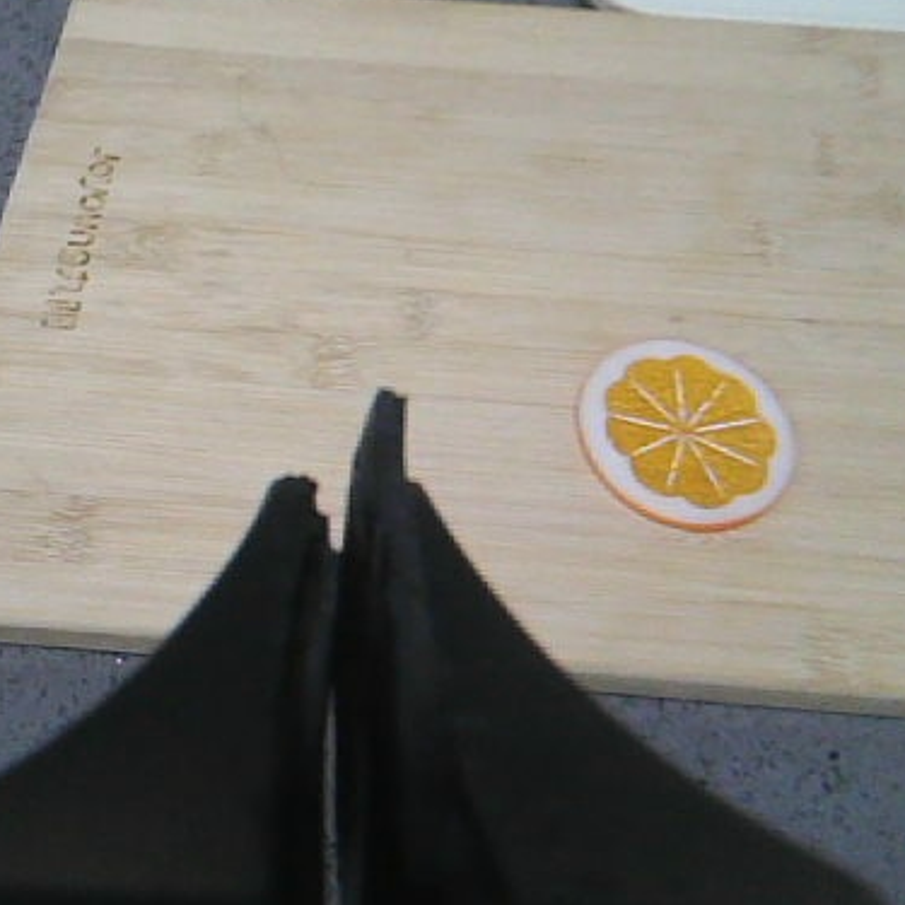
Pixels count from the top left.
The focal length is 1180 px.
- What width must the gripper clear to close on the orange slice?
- approx. 5.8cm
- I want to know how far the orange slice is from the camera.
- approx. 32.1cm
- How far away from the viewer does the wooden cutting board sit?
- approx. 36.9cm
